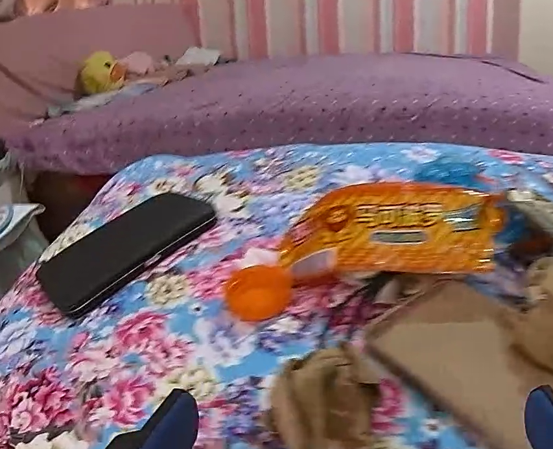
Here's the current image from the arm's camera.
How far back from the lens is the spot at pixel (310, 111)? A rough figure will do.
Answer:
I'd estimate 38 in.
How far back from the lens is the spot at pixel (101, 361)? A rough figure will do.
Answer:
I'd estimate 8 in.
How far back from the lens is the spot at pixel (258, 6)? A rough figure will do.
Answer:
I'd estimate 105 in.
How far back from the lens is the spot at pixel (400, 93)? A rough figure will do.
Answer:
I'd estimate 37 in.
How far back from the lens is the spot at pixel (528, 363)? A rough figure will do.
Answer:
I'd estimate 6 in.
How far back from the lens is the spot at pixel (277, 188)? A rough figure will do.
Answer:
I'd estimate 15 in.
